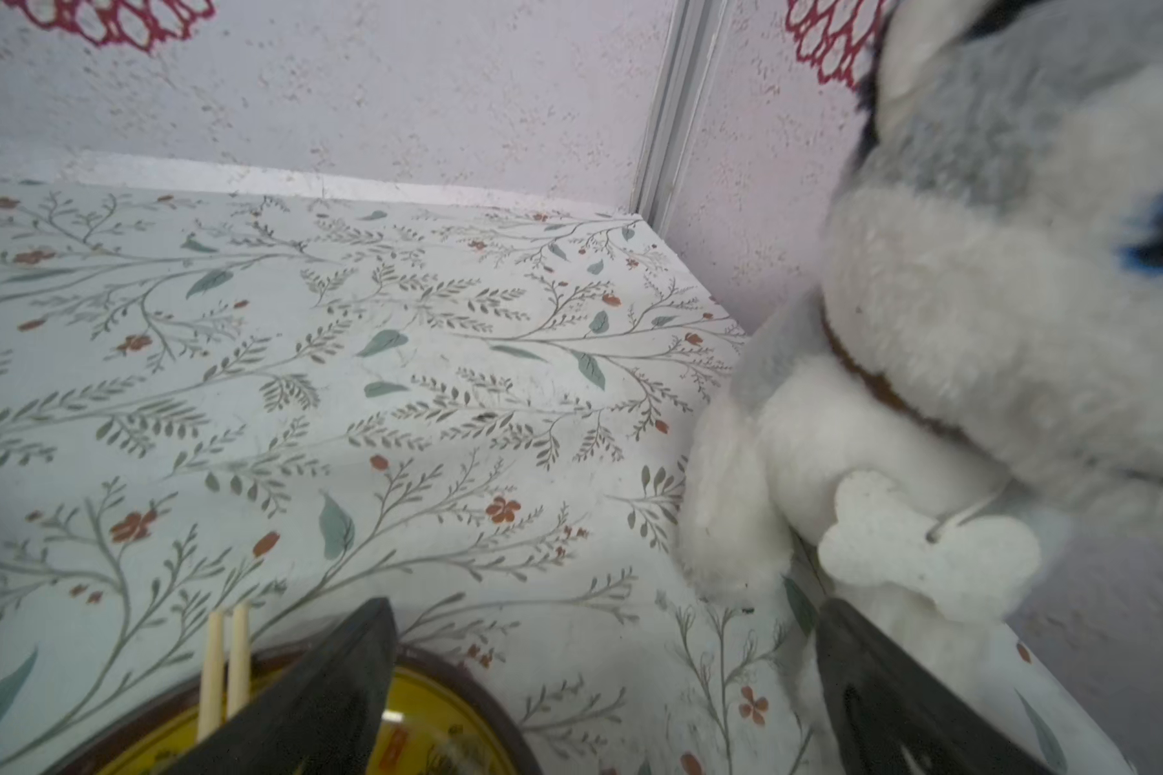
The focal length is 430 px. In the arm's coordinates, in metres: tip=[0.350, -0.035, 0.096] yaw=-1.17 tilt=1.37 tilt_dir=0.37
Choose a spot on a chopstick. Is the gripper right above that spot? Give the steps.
Chopstick: at (240, 650)
Spot straight below the gripper: (562, 755)
Gap right in the image ≈ -0.109 m
Gap up in the image ≈ 0.015 m
Image right, in the arm's axes = (cos(yaw), sin(yaw)) = (cos(-1.17), sin(-1.17)) = (0.390, -0.921)
Image up, in the arm's axes = (-sin(yaw), cos(yaw)) = (0.921, 0.390)
Move = gap right × image right + gap up × image up = -0.109 × (0.390, -0.921) + 0.015 × (0.921, 0.390) = (-0.029, 0.106) m
Target = tip + move = (0.350, -0.035) + (-0.029, 0.106) = (0.321, 0.071) m
Length of the move = √((-0.029)² + 0.106²) = 0.110 m
Lined up (within 0.02 m)? 0.110 ≥ 0.02, so no
